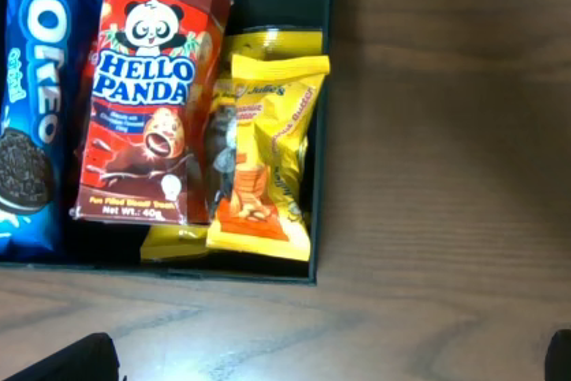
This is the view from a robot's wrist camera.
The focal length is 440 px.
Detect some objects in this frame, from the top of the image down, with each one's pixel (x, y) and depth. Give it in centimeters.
1. yellow snack packet: [271, 43], 30.2 cm
2. yellow snack packet: [275, 101], 23.4 cm
3. yellow snack packet: [161, 243], 27.8 cm

